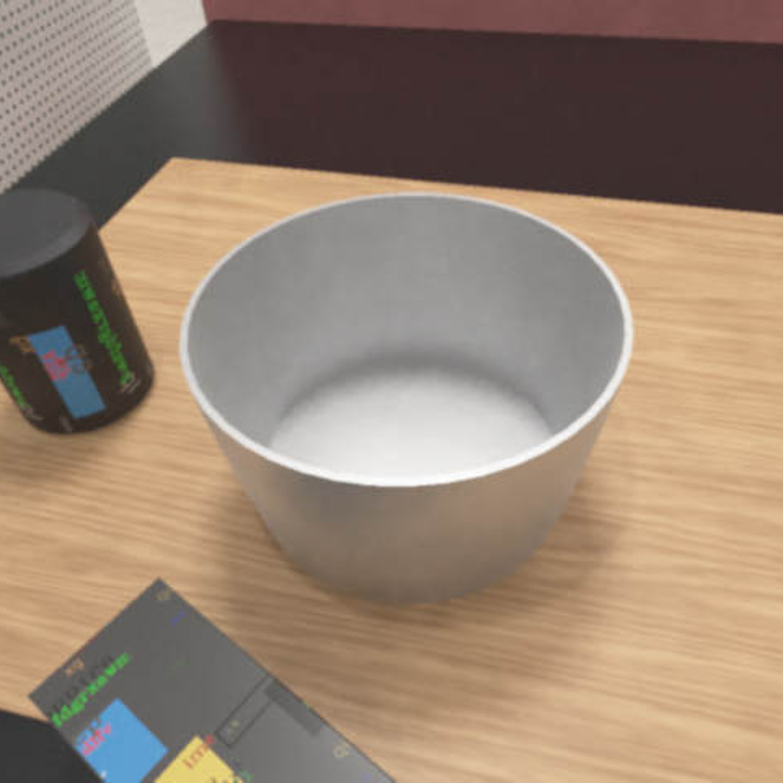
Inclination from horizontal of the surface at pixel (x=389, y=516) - 85 deg
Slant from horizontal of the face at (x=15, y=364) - 90 deg
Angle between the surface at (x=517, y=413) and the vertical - 90 deg
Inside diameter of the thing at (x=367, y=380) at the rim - 17.4 cm
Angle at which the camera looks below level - 46 deg
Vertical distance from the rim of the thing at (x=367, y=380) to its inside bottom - 10.0 cm
